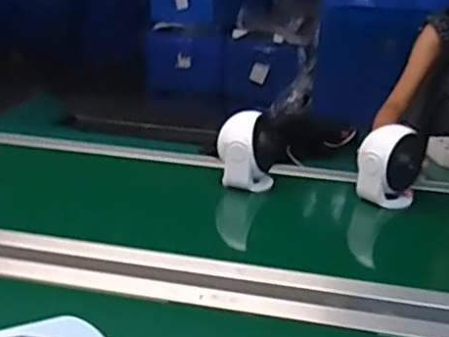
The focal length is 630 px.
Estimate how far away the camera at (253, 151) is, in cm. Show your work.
Opposite edges: (250, 110), (250, 192)
Real size ≈ 15.1 cm
Size in the image = 192 - 110 = 82 px
Distance from the camera = focal length · real size / size in the image = 630 · 15.1 / 82 = 116.0 cm
